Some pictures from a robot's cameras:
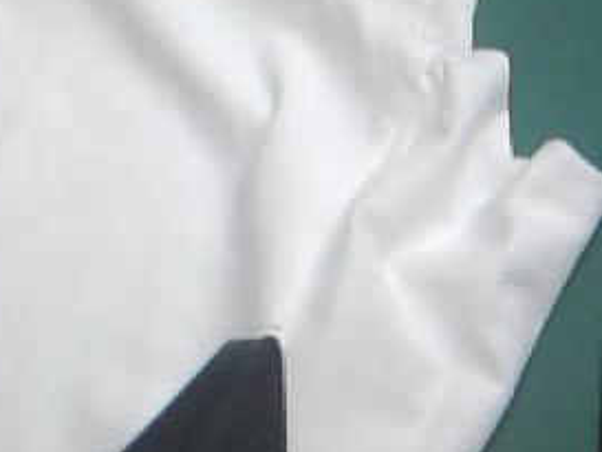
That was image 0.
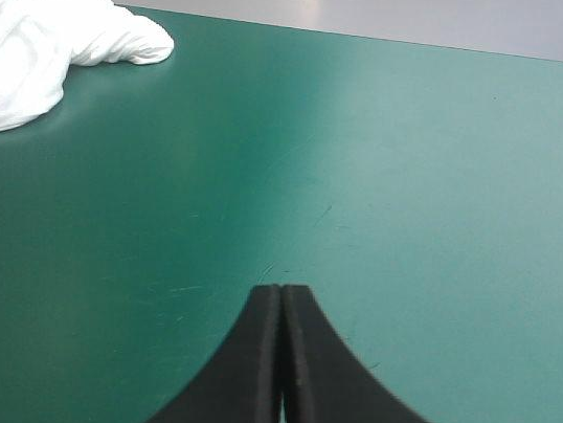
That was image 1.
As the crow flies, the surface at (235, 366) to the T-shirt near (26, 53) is fifty-eight centimetres.
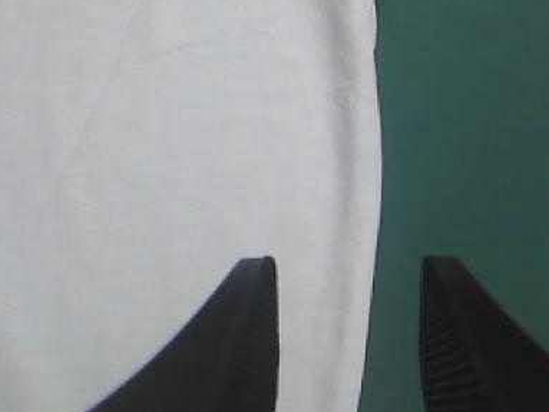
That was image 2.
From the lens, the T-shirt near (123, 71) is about forty centimetres away.
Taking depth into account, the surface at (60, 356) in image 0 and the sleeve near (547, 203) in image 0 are fifteen centimetres apart.
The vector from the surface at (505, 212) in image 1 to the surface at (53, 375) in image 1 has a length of thirty-seven centimetres.
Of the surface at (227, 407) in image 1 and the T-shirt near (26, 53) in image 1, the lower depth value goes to the surface at (227, 407) in image 1.
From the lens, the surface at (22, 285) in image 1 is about thirty-seven centimetres away.
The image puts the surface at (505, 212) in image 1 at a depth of forty-five centimetres.
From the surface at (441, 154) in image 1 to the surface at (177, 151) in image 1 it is twenty-six centimetres.
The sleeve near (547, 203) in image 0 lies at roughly thirty-three centimetres from the camera.
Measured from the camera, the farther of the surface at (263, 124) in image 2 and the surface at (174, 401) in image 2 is the surface at (263, 124) in image 2.
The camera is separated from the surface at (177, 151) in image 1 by fifty-one centimetres.
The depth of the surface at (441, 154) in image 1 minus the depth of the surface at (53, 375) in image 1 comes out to twenty centimetres.
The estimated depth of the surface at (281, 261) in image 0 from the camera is thirty-three centimetres.
